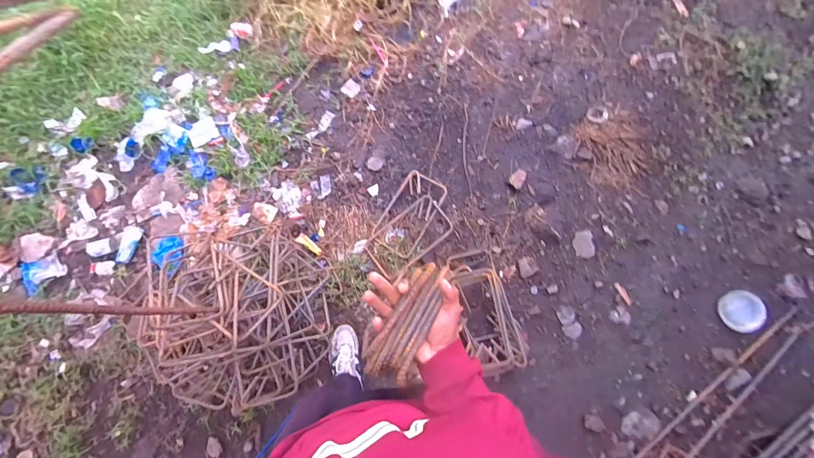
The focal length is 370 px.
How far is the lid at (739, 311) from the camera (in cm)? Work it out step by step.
Edge pixels: (717, 311), (767, 311)
True size: about 17.5 cm
Apparent size = 767 - 717 = 50 px
Depth = focal length * true size / apparent size = 370 * 17.5 / 50 = 129.5 cm
